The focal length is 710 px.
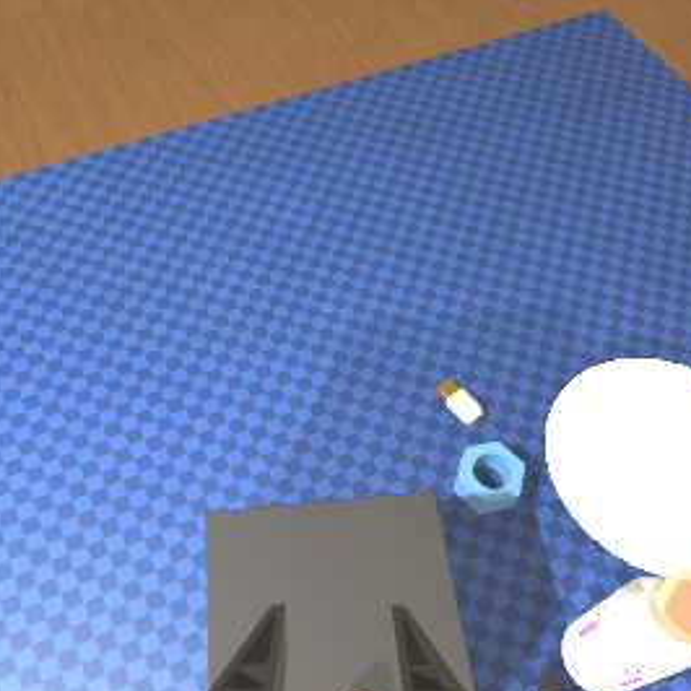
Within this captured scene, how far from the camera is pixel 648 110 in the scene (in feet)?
2.256

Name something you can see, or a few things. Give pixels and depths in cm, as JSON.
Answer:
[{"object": "box", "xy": [333, 616], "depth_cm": 31.6}, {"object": "bottle", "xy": [645, 632], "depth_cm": 31.9}]

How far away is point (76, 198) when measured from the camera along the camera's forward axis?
1.933 ft

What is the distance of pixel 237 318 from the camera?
52.7 centimetres

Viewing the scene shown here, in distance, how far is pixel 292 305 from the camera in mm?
537
